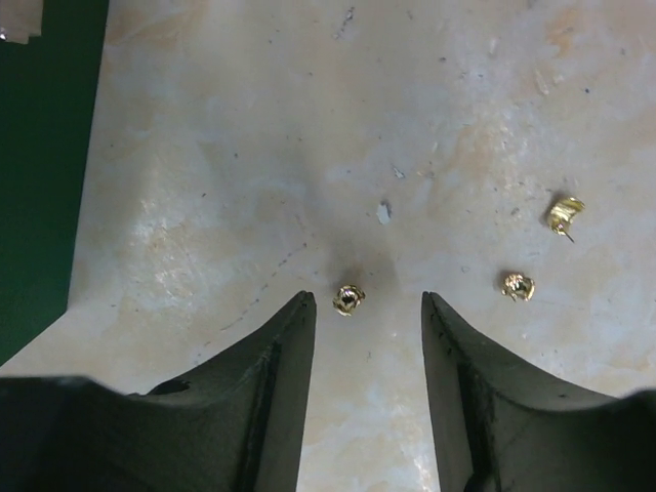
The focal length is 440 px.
The distance between the lens and pixel x=236, y=257 is 17 centimeters.
Measured from the camera, pixel x=284, y=448 is 9 centimeters away.
The distance between the camera and pixel x=172, y=101 comes out to 15 centimeters.
In this image, the depth of pixel x=276, y=71 is roughly 15 centimeters.
